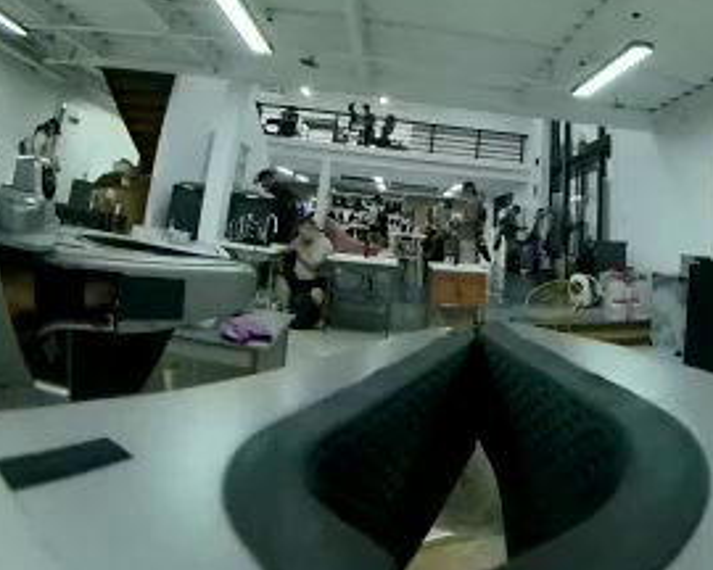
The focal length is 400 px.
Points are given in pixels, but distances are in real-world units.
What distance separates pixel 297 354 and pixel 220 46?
3225 millimetres

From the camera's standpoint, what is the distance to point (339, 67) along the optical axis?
391.5cm

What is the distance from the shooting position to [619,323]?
12.188ft

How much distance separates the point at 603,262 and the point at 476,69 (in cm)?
280.3

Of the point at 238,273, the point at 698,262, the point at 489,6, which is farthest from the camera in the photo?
the point at 489,6

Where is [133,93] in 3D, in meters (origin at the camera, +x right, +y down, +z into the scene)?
(-3.225, -2.317, 5.071)

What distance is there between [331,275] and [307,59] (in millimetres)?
2196

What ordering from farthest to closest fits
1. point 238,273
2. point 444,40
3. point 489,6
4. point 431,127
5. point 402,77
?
point 431,127 > point 402,77 > point 444,40 > point 489,6 > point 238,273

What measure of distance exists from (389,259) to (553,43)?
2674mm

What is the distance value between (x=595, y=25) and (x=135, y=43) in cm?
489.0

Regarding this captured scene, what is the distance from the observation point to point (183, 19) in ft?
11.103

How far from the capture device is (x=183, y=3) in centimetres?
304.6

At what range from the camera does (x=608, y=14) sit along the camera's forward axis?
1.856 metres

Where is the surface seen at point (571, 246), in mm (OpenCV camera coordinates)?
(3358, -435, 5815)

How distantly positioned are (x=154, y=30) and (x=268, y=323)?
3.686m

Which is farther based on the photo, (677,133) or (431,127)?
(431,127)

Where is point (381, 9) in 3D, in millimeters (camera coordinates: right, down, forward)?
(85, -2104, 2638)

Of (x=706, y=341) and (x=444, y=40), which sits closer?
(x=706, y=341)

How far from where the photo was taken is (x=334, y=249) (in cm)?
448.6

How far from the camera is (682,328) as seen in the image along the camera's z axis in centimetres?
308.4

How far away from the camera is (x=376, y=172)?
591.3 centimetres

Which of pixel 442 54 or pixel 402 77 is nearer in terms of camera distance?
pixel 442 54

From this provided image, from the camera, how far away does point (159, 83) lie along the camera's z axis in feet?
15.850
